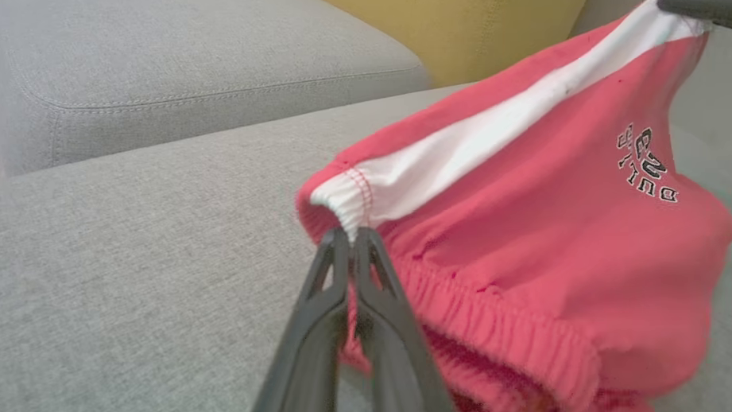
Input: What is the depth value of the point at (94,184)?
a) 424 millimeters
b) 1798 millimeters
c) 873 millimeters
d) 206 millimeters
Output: d
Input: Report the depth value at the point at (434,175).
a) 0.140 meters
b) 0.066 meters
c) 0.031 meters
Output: a
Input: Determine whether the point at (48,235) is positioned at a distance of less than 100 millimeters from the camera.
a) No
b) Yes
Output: a
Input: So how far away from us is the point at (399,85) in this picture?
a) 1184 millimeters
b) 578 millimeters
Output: b
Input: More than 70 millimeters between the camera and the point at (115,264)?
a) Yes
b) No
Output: a
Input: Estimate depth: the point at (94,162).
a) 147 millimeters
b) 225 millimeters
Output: b
